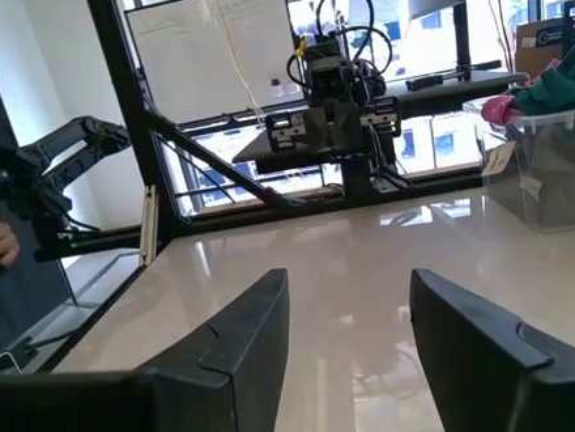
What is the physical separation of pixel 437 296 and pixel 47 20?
314.5 centimetres

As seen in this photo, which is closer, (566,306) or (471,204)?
(566,306)

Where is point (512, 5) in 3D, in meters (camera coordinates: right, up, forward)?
(1.474, 1.372, 2.672)

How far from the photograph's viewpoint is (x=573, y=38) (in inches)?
74.44

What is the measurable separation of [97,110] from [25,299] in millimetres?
1213

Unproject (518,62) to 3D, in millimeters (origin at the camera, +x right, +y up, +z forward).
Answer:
(1132, 754, 2009)

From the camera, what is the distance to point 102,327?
518mm

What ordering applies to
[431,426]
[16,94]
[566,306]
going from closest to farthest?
[431,426], [566,306], [16,94]

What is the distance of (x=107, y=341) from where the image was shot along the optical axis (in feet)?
1.593

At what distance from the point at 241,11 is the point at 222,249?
2.366 meters

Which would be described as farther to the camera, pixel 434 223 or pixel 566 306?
pixel 434 223

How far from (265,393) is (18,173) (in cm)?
71.6

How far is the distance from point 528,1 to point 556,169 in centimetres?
282.6

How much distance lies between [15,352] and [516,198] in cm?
61.6

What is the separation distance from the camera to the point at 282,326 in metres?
0.091

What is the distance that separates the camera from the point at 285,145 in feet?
1.968

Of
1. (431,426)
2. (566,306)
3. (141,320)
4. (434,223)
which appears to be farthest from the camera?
(434,223)

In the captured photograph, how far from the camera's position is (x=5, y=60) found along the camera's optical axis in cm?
237.8

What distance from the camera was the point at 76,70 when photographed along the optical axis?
270.1 cm

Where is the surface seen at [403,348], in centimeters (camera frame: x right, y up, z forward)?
(10.1, -11.6, 36.7)

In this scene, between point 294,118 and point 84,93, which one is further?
point 84,93

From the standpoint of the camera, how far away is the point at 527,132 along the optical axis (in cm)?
47.7

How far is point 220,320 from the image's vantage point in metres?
0.078
